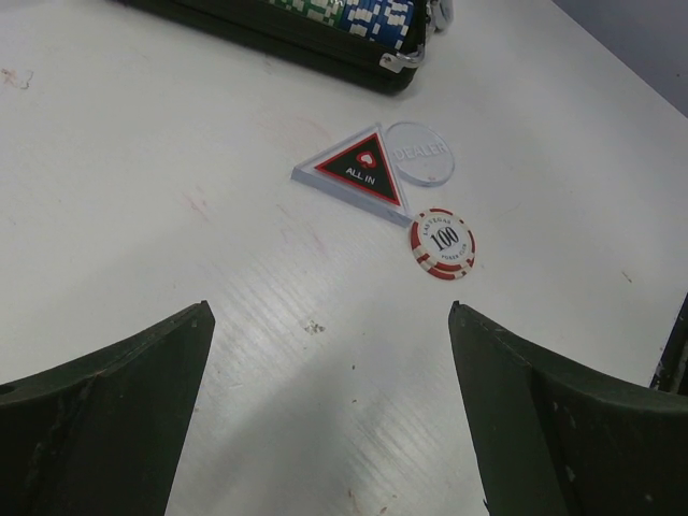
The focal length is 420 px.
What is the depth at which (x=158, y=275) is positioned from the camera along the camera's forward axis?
18.8 cm

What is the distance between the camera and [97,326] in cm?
17.1

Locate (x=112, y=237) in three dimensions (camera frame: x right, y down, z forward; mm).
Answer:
(-106, -12, 189)

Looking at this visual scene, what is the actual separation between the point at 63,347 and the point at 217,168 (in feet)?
0.362

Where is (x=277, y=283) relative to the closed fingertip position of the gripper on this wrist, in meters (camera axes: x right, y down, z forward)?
(-0.027, -0.009, 0.055)

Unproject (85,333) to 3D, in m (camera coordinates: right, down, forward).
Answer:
(-0.106, 0.029, 0.169)

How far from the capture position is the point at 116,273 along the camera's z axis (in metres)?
0.183

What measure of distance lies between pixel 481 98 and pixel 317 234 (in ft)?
0.625

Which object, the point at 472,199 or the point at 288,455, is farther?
the point at 472,199

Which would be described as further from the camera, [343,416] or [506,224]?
[506,224]

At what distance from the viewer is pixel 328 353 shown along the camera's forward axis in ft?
0.646

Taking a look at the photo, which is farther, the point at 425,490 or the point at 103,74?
the point at 103,74

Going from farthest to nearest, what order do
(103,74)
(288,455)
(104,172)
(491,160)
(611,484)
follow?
(491,160), (103,74), (104,172), (288,455), (611,484)

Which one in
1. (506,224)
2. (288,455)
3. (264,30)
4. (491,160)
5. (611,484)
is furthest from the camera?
(491,160)

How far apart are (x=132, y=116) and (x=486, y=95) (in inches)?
9.92

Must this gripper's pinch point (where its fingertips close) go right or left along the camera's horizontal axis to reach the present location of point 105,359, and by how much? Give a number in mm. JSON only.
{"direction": "left", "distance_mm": 48}

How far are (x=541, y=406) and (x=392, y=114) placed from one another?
23.9cm

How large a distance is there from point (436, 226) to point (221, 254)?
0.400 ft

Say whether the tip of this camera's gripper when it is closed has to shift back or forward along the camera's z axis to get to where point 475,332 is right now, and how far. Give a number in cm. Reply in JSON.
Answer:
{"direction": "back", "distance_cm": 2.9}

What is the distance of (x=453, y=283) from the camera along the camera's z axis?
237mm

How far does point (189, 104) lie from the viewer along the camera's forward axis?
0.234m

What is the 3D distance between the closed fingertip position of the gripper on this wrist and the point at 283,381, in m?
0.053

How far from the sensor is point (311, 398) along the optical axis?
0.185 metres

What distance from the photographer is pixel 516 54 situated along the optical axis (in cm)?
36.7

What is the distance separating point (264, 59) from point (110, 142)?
0.369 feet

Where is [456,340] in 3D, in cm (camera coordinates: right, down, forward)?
(3.7, 2.6, 14.2)

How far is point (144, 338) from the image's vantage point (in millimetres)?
110
